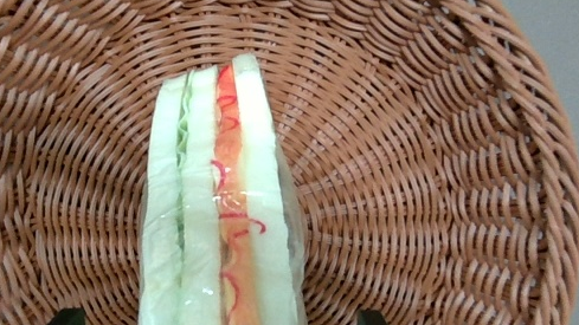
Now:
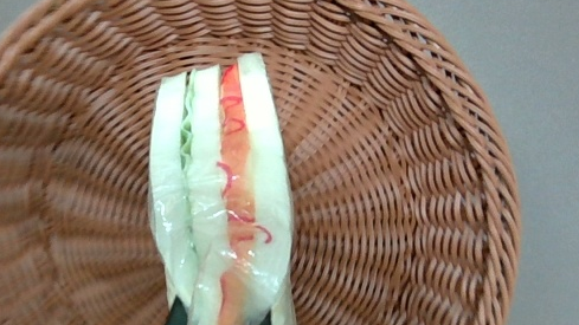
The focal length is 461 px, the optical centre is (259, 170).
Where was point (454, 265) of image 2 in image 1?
[500, 267]
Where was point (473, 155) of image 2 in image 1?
[528, 138]
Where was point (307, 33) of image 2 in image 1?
[333, 0]
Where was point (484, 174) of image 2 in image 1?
[544, 159]
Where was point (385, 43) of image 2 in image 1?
[427, 7]
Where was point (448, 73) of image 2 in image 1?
[501, 42]
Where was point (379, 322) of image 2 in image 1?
out of view
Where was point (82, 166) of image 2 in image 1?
[71, 153]
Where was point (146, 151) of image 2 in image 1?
[144, 139]
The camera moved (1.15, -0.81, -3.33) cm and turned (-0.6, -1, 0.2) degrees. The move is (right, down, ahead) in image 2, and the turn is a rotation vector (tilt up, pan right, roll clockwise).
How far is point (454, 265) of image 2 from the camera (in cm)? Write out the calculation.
Same point in image 1: (500, 267)
Lens distortion: small
Without the rotation = (500, 267) rotated by (0.6, 1, -0.2) degrees = (510, 262)
Parallax in x = 510 - 454 = 56 px
Pixels from centre = 510 - 259 = 251 px
Depth = (focal length · move right - pixels from centre · move ahead) / parallax = (461 · 1.15 - 251 · (-3.33)) / 56 = (530.15 - (-835.83)) / 56 = 1365.98 / 56 = 24.4 cm
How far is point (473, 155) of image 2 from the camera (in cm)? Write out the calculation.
Same point in image 1: (528, 138)
Lens distortion: small
Without the rotation = (528, 138) rotated by (0.6, 1, -0.2) degrees = (539, 132)
Parallax in x = 539 - 473 = 66 px
Pixels from centre = 539 - 259 = 280 px
Depth = (focal length · move right - pixels from centre · move ahead) / parallax = (461 · 1.15 - 280 · (-3.33)) / 66 = (530.15 - (-932.4)) / 66 = 1462.55 / 66 = 22.2 cm
